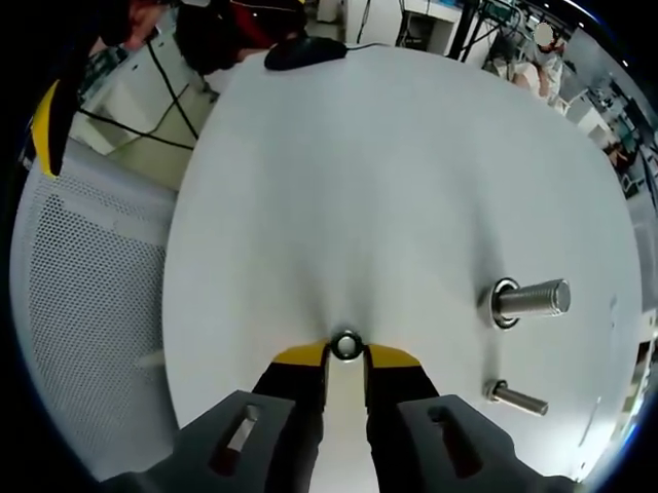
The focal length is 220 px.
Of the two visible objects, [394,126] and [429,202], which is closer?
[429,202]

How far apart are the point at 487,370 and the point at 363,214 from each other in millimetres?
152

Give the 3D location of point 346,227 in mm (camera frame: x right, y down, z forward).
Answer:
(7, -16, 145)

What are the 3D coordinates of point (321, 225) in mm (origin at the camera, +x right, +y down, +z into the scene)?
(-11, -18, 146)

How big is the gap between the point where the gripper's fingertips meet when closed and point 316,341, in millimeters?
18

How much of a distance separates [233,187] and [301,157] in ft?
0.20

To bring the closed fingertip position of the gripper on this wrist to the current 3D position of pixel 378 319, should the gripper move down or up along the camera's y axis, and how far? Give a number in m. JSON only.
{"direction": "up", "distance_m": 0.019}

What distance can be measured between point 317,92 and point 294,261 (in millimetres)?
181

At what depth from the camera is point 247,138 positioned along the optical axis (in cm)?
17.0

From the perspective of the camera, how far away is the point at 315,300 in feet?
0.44

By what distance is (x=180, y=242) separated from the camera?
14.5 cm

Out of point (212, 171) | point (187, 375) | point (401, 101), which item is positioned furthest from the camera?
point (401, 101)

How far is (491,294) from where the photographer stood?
11.5cm

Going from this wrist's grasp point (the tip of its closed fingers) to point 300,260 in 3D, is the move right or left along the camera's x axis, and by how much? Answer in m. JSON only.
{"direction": "left", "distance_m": 0.027}

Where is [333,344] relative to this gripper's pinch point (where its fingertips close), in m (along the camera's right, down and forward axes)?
(-0.006, -0.005, -0.001)

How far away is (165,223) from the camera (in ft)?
0.50

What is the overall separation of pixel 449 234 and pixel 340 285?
3.41 inches

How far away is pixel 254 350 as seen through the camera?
124 millimetres

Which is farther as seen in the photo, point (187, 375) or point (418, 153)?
point (418, 153)

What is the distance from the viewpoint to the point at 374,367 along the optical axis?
0.280 ft

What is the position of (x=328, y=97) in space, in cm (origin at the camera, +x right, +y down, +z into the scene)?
(-0.9, -15.9, 18.4)

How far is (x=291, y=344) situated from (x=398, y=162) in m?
0.15

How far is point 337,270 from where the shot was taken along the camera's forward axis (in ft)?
0.45

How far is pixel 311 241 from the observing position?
0.469 ft

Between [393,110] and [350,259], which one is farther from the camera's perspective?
[393,110]

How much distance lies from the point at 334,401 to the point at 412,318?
0.07m

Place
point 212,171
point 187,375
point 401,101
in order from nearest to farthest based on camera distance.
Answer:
1. point 187,375
2. point 212,171
3. point 401,101
